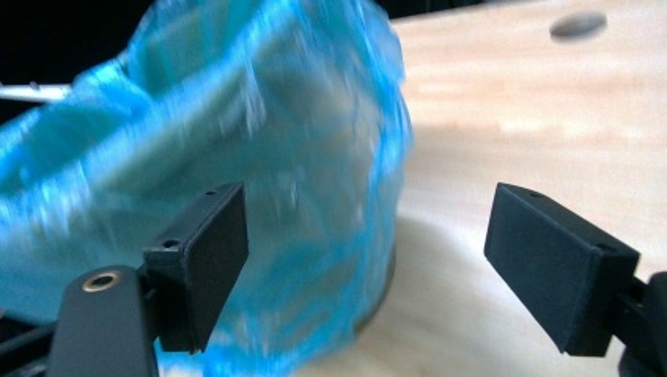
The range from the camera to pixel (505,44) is 40.2 centimeters.
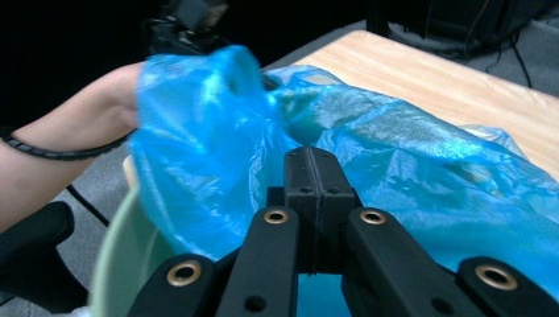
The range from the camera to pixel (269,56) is 133.6 centimeters.
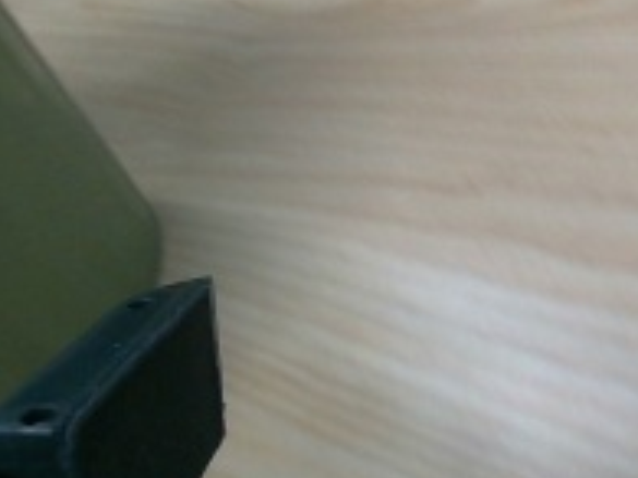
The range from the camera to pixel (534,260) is 17.9 centimeters.
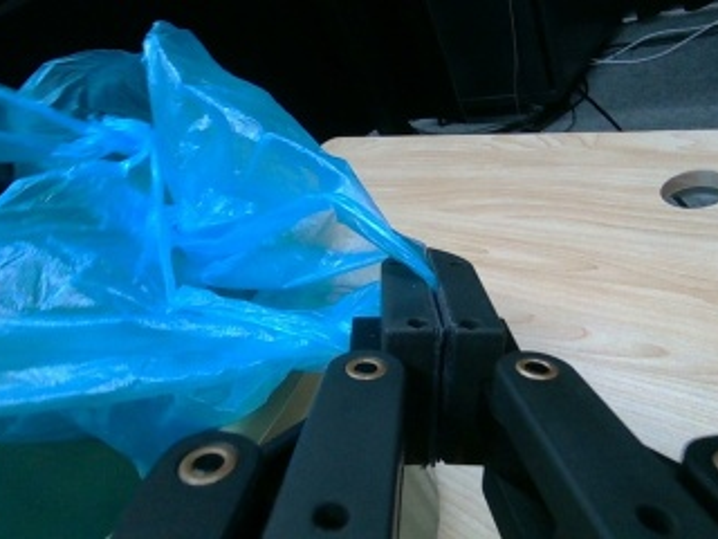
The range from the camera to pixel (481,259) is 44.2 centimeters.
